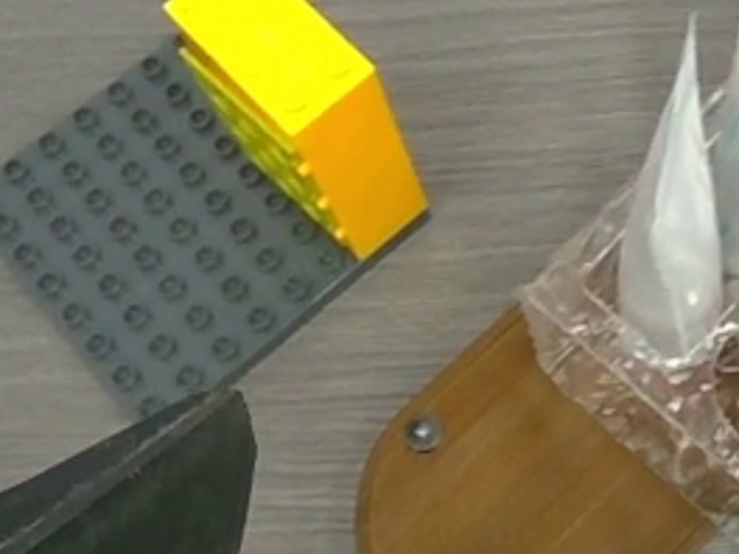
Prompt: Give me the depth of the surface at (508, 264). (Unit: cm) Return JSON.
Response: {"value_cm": 44.5}

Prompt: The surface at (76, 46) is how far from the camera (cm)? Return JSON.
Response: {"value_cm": 51.9}

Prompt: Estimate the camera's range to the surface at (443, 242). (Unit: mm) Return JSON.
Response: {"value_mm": 453}

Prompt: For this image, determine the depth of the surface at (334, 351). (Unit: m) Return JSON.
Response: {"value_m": 0.447}

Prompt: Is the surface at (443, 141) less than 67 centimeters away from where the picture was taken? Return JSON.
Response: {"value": true}

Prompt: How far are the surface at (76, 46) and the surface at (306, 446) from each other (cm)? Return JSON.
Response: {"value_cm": 19.7}

